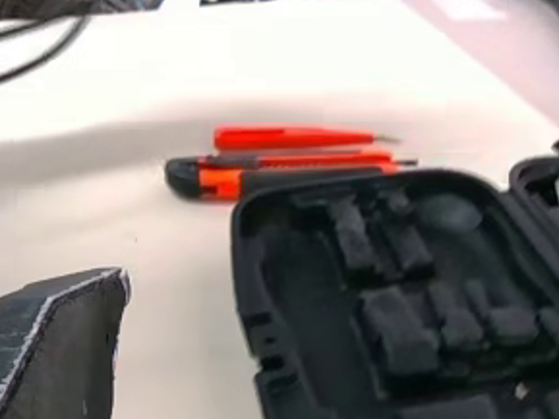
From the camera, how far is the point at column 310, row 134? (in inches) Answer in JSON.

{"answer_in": 20}

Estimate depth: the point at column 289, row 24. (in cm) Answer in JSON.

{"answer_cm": 72}

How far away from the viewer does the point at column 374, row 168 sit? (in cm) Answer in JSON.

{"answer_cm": 46}

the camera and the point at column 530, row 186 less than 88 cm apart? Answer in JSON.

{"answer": true}

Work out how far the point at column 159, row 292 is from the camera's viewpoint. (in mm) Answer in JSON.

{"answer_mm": 375}

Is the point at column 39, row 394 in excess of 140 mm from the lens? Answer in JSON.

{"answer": false}

